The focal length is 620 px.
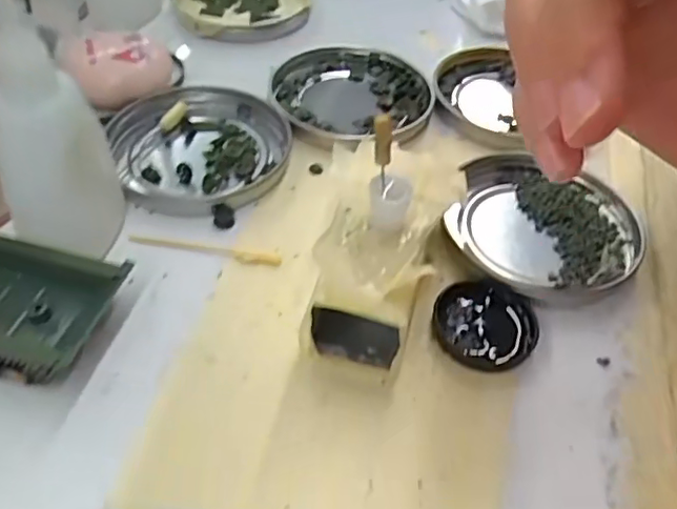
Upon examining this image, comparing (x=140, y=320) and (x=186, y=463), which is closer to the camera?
(x=186, y=463)

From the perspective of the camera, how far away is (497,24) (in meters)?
0.361

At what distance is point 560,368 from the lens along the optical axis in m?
0.211

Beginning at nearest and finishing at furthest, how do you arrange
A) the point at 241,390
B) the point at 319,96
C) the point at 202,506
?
the point at 202,506, the point at 241,390, the point at 319,96

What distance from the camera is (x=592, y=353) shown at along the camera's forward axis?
21.8cm

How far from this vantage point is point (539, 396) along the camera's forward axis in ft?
0.665

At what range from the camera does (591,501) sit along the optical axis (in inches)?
7.17

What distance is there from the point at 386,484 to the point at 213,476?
0.050 m

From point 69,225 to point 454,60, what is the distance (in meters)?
0.213

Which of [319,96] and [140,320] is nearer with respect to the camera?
[140,320]

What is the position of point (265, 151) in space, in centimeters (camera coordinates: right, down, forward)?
(-3.3, -4.6, 28.0)

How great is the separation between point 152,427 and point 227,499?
3.4cm

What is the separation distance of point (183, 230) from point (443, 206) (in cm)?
10.2

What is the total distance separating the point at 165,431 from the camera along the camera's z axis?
19.0 cm

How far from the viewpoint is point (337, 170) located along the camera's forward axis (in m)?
0.225

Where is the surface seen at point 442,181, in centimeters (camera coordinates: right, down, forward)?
(3.7, -2.6, 22.2)

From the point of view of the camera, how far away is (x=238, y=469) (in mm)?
181

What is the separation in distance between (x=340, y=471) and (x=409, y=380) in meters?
0.039

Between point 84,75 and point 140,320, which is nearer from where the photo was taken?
point 140,320

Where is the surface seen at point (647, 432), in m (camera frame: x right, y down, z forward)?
(0.099, 0.057, 0.199)

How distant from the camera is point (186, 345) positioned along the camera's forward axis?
0.696 ft

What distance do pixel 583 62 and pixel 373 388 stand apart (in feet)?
0.398

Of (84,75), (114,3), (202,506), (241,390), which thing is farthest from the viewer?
(114,3)
